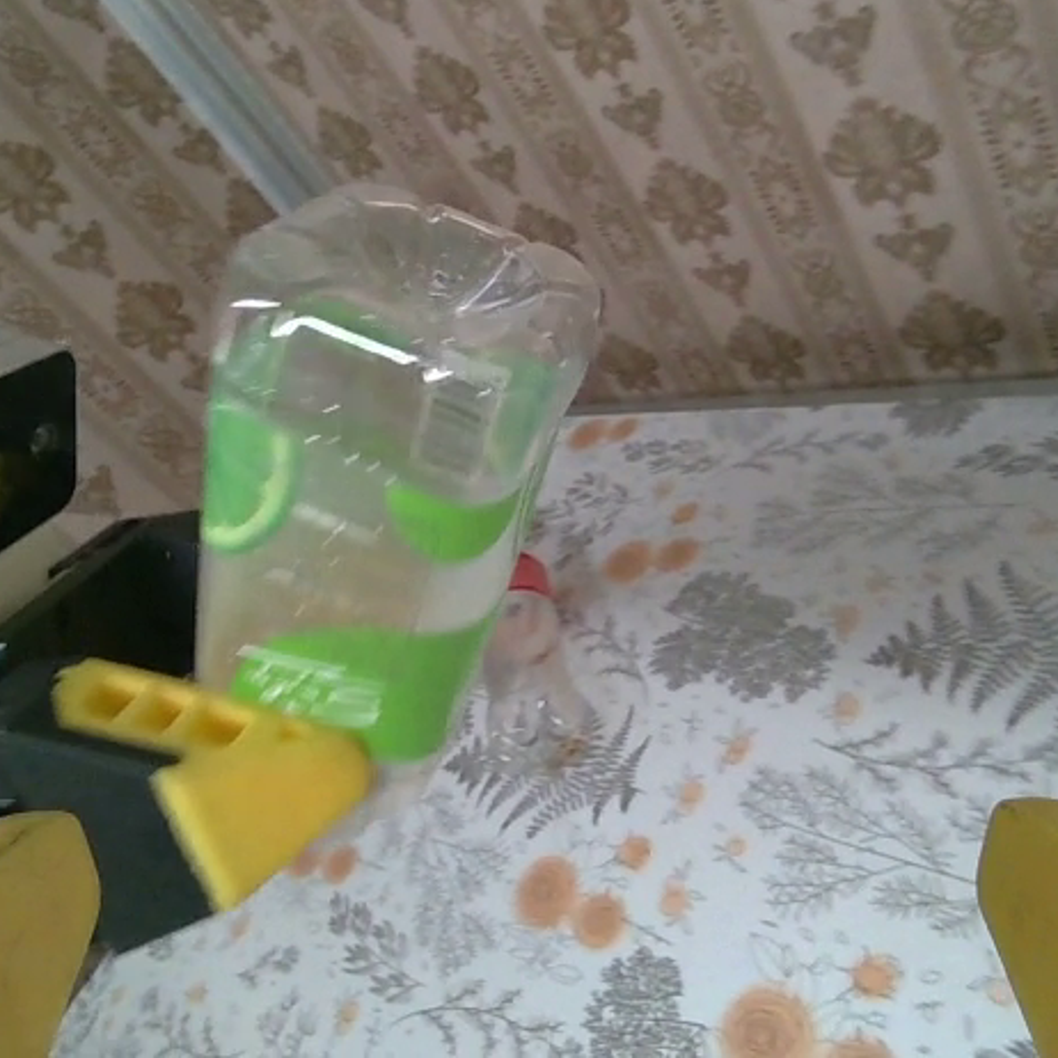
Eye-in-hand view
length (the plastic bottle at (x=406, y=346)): 102 millimeters
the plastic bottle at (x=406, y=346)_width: 56 millimeters
